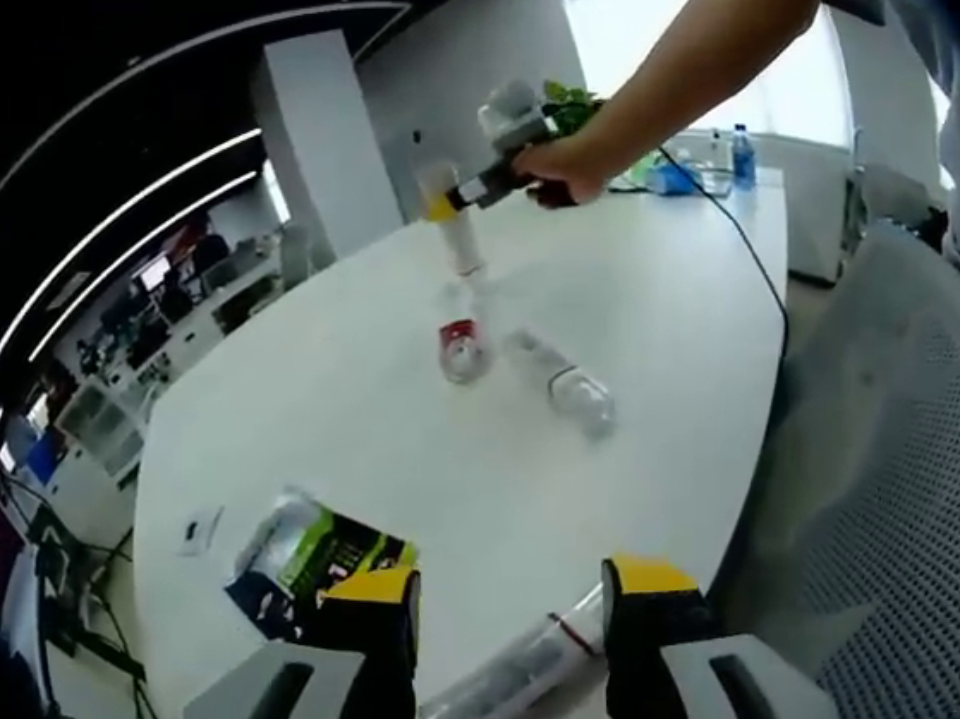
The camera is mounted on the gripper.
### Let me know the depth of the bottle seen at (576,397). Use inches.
9.8

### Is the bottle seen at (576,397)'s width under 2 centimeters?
No.

